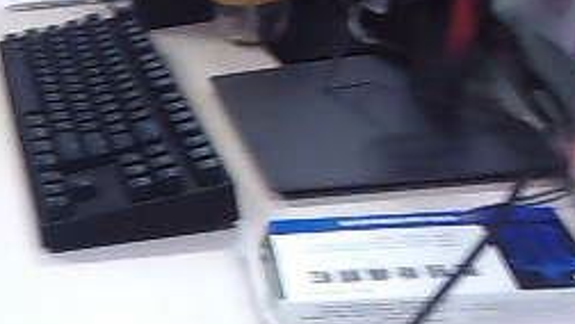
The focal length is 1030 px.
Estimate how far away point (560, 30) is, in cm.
74.3
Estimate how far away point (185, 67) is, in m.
0.95
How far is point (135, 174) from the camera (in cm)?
69.8
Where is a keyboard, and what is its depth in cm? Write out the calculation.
Pixel: (124, 167)
Endpoints: (24, 152), (193, 113)
Apparent span = sqrt((193 - 24)**2 + (152 - 113)**2) = 173 px
Physical span ~ 12.6 cm
Distance from the camera = focal length * physical span / apparent span = 1030 * 12.6 / 173 = 75.0 cm
